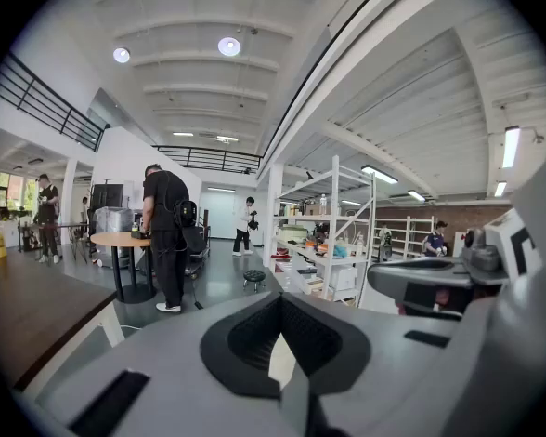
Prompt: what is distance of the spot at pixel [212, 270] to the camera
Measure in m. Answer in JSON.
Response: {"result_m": 2.499}

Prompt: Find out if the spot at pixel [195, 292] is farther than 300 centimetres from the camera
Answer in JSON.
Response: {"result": false}

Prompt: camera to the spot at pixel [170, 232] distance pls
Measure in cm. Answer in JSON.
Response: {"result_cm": 113.6}

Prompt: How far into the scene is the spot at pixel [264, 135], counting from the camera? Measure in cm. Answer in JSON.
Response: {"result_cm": 562.4}

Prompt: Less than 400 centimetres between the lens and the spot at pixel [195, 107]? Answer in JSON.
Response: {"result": false}

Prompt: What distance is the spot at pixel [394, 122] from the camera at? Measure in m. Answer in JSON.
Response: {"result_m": 1.376}

